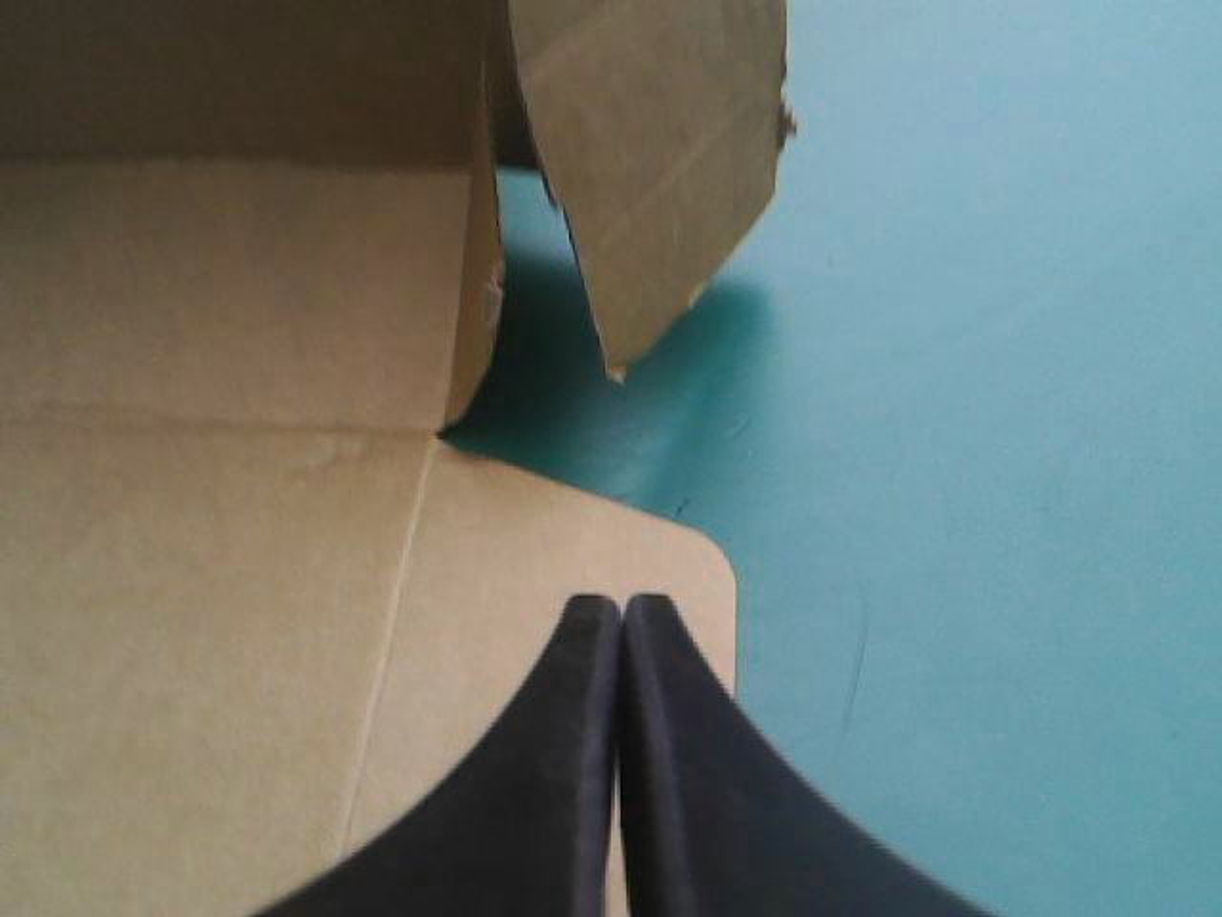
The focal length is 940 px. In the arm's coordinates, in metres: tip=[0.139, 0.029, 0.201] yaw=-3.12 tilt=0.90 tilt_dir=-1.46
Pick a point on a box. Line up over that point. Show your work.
Box: pixel (277, 600)
Where the gripper would land: (668, 807)
Gap right in the picture: about -0.109 m
Gap up in the picture: about 0.053 m
Picture right, in the arm's axes = (cos(yaw), sin(yaw)) = (cos(-3.12), sin(-3.12)) = (-1.000, -0.022)
Picture up, in the arm's axes = (-sin(yaw), cos(yaw)) = (0.022, -1.000)
Move = gap right * picture right + gap up * picture up = -0.109 * (-1.000, -0.022) + 0.053 * (0.022, -1.000) = (0.110, -0.051) m
Goal = tip + move = (0.139, 0.029) + (0.110, -0.051) = (0.249, -0.022) m
Length of the move = sqrt(0.110^2 + (-0.051)^2) = 0.121 m
Lined up already (within 0.02 m)? 0.121 >= 0.02, so no
